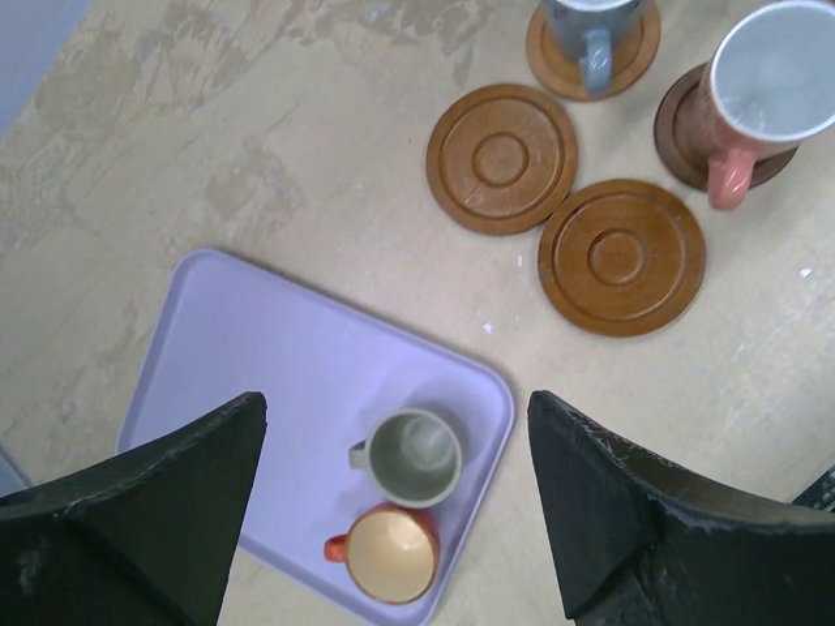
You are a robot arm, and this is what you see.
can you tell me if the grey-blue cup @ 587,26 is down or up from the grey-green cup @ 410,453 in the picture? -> Up.
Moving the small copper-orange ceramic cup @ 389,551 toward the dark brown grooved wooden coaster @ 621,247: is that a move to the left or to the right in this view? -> Right.
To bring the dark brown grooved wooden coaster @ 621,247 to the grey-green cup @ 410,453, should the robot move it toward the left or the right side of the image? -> Left.
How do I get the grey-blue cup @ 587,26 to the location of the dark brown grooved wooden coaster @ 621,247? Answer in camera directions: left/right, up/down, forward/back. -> 43 millimetres right, then 118 millimetres down, then 63 millimetres forward.
